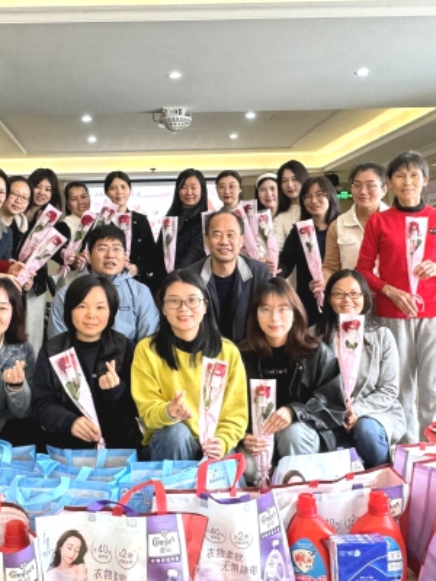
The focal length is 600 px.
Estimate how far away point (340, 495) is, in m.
1.54
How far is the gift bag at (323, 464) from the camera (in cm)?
169.1
